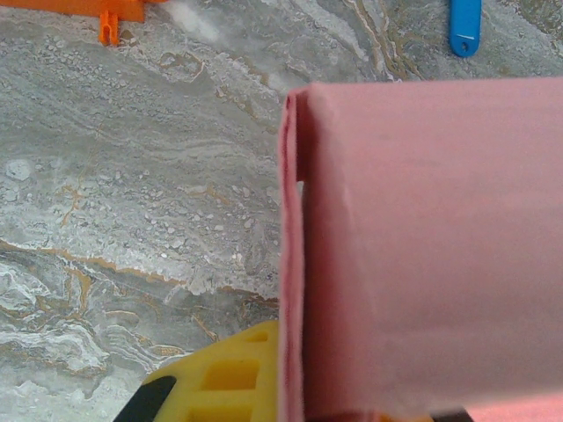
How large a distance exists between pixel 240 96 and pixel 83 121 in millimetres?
81

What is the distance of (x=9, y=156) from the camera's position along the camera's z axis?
0.165 m

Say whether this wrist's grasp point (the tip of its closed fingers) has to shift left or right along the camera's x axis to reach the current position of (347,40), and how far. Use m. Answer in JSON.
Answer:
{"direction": "right", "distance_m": 0.035}

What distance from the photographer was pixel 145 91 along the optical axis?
7.01 inches

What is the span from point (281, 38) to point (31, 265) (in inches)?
6.92

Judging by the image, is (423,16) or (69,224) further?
(423,16)

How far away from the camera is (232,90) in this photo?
0.615 feet

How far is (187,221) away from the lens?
0.595ft

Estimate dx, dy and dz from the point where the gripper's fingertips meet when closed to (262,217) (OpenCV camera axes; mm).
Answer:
(-14, -32, 97)

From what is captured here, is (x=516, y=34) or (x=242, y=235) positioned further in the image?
(x=516, y=34)

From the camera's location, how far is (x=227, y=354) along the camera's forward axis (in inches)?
2.79

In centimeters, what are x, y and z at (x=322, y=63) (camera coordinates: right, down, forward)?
(2.1, -8.5, 19.8)

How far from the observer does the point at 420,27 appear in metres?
0.212

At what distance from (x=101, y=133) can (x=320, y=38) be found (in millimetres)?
131

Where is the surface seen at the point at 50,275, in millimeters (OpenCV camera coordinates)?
(-115, 31, 167)

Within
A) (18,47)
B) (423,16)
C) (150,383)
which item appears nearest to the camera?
(150,383)

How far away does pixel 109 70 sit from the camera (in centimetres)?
17.5

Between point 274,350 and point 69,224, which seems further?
point 69,224

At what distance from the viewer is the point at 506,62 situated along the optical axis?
0.224 metres

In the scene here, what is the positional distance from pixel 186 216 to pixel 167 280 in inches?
1.36

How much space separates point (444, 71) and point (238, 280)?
17.9 centimetres

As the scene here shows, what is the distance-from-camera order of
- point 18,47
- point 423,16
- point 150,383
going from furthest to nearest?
point 423,16
point 18,47
point 150,383

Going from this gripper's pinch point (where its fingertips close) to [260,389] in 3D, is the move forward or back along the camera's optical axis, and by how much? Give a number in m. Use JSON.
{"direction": "back", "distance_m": 0.034}

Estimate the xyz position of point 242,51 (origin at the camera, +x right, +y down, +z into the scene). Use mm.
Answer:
(-24, -88, 189)

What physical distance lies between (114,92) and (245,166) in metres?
0.076

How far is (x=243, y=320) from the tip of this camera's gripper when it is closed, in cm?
10.0

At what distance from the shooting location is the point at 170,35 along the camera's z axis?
0.594 feet
